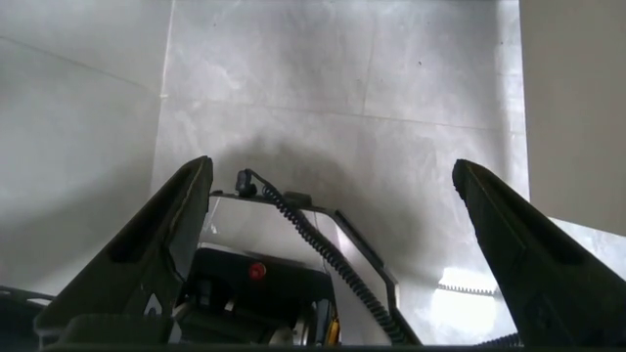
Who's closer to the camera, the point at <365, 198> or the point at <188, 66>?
Comparing how far the point at <365, 198> and the point at <188, 66> are from the camera, the nearer is the point at <365, 198>.
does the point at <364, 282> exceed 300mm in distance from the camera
yep
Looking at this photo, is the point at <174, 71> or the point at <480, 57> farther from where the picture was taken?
Of the point at <174, 71> and the point at <480, 57>, the one farther from the camera is the point at <174, 71>.
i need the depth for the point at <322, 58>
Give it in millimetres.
From the viewpoint of this photo, the point at <322, 58> is 794mm away.
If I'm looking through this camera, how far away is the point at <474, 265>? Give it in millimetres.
The distance between the lens and the point at <474, 265> is 706mm.
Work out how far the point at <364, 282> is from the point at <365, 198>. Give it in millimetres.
Straight-line distance, the point at <364, 282> to the point at <365, 198>: 283mm.
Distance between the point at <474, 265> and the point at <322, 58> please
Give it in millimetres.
The distance of the point at <474, 265> from the point at <322, 58> is about 599mm.
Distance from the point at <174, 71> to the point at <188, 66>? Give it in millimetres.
Measured point to point, the point at <188, 66> and the point at <174, 71> are 46mm apart.
